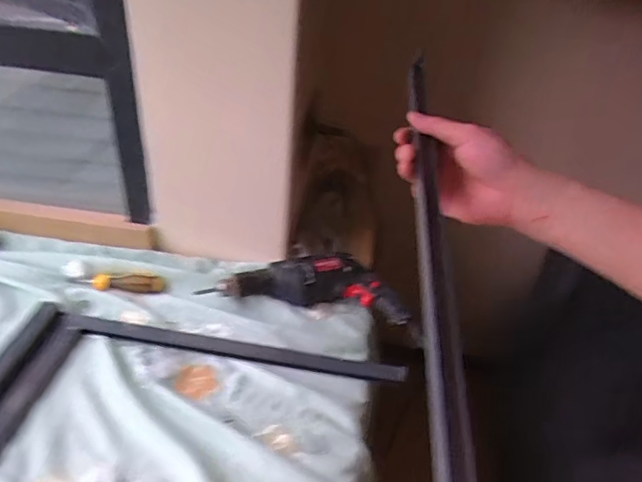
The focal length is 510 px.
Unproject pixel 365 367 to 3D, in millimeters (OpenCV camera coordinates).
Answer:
(68, 191, 774)

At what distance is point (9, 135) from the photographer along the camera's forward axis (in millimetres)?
868

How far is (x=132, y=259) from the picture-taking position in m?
0.907

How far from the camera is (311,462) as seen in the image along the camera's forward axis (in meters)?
0.641

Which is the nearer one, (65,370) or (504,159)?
(504,159)

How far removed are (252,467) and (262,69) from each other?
0.543 meters

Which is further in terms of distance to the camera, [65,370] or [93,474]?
[65,370]

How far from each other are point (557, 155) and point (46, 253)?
3.655 feet

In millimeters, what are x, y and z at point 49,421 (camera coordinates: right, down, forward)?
(-348, 231, 654)

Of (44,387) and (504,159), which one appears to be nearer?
(504,159)

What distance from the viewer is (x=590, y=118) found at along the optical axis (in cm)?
116.1

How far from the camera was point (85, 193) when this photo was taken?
2.987 ft

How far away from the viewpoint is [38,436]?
63.7cm

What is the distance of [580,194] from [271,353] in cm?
49.5

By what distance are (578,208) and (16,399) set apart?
2.331ft

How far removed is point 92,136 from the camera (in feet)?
2.751

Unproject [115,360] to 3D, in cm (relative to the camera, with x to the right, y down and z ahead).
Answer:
(-29.2, 17.0, 72.6)

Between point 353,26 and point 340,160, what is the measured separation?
537 millimetres

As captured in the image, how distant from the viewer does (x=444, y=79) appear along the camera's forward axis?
1.075 m

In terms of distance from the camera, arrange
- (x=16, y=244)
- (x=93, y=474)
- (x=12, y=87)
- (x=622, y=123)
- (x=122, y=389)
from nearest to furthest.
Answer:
1. (x=93, y=474)
2. (x=122, y=389)
3. (x=12, y=87)
4. (x=16, y=244)
5. (x=622, y=123)

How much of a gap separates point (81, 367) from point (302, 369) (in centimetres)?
31.1

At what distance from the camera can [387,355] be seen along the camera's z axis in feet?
2.596

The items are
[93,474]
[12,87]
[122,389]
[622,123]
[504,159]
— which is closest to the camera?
[504,159]
